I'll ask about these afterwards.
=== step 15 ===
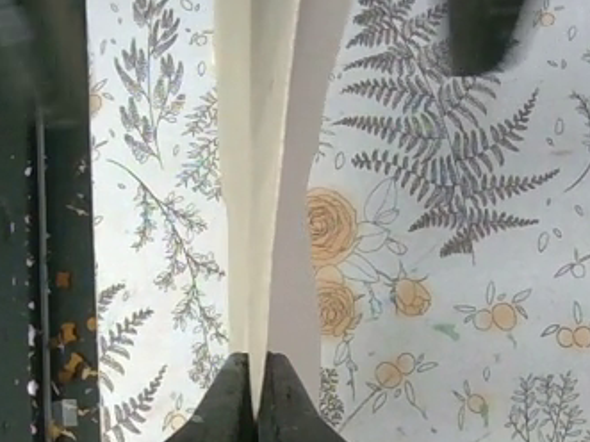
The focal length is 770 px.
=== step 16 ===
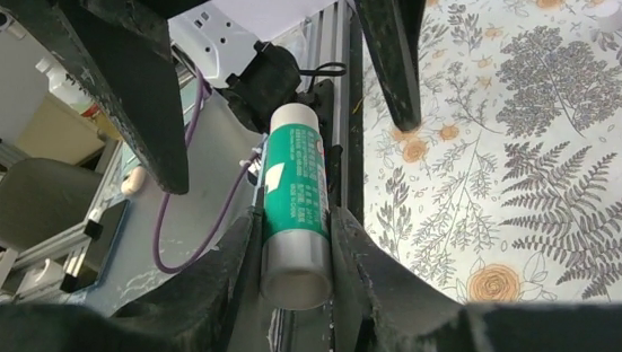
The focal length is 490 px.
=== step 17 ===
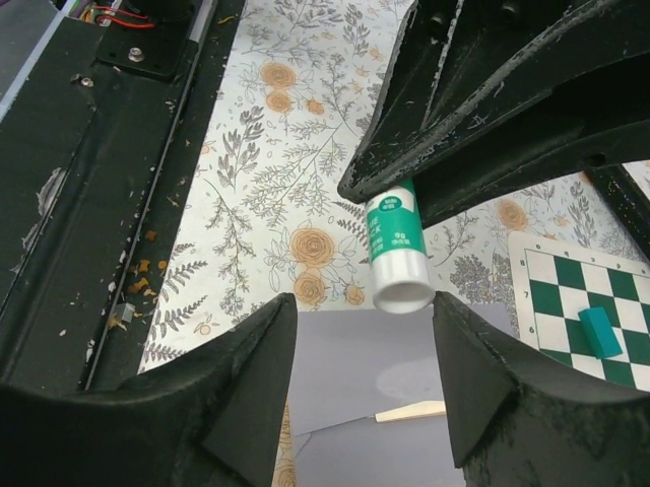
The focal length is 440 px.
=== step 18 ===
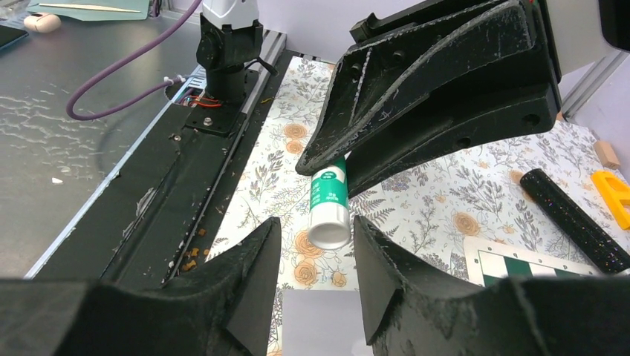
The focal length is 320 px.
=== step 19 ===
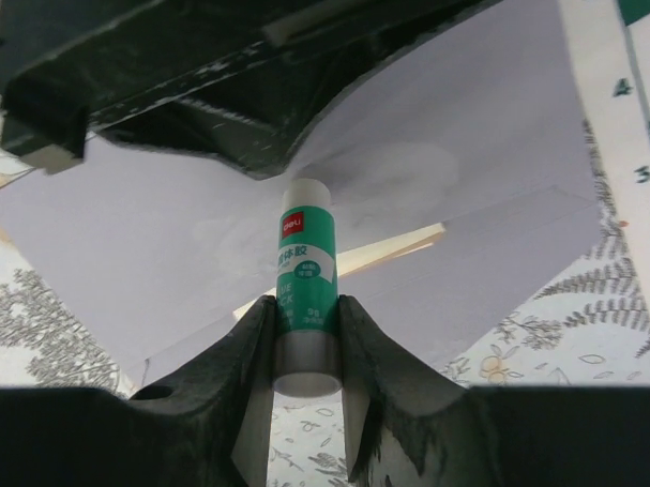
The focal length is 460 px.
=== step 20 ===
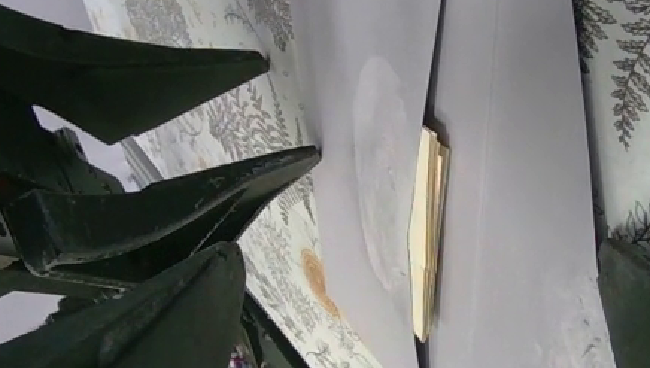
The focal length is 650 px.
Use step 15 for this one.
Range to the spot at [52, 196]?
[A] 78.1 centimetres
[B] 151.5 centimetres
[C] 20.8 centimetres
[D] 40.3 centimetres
D

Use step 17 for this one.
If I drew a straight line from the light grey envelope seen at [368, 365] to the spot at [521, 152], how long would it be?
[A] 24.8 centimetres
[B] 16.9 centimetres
A

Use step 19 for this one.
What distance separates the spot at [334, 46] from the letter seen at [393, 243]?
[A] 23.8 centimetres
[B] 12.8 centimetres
B

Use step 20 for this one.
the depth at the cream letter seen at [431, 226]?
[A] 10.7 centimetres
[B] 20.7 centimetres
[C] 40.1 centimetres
B

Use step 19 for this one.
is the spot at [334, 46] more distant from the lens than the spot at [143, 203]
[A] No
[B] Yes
A

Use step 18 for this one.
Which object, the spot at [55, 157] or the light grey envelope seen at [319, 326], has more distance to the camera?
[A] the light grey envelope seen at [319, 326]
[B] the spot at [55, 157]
B

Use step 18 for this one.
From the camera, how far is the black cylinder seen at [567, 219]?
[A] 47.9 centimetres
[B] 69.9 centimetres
A

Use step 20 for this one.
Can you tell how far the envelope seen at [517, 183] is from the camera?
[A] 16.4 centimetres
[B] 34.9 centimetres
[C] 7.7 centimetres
A

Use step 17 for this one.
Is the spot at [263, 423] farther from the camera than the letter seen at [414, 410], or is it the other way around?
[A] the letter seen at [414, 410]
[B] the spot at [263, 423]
A

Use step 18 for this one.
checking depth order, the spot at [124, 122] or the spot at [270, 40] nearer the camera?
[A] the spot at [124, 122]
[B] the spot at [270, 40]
A

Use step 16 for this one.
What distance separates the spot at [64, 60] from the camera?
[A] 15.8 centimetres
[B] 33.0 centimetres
A

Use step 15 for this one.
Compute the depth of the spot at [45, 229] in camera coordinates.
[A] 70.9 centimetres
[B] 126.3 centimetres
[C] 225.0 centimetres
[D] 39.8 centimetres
D

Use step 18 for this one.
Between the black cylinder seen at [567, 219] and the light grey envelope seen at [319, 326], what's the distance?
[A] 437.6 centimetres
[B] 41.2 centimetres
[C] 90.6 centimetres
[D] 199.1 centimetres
B

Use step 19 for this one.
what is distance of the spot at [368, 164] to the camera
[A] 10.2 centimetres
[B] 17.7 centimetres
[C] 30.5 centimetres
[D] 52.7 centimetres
B

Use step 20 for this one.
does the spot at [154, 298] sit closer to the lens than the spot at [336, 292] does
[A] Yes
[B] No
A

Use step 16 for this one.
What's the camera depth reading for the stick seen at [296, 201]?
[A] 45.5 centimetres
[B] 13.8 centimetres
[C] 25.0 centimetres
B

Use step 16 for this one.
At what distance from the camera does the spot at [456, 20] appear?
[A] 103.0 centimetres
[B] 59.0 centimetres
B

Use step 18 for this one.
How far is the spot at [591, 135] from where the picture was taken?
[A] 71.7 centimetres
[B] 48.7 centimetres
A

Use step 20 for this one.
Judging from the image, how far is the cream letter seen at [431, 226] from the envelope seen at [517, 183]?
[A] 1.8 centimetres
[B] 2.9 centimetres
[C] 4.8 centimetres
C

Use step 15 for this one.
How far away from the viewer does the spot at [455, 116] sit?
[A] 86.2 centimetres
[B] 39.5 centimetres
B

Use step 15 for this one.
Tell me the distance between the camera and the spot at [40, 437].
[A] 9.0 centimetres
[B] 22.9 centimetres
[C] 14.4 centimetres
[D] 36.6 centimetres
D

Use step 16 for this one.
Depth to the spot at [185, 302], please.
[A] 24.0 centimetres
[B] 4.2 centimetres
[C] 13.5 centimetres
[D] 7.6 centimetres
D

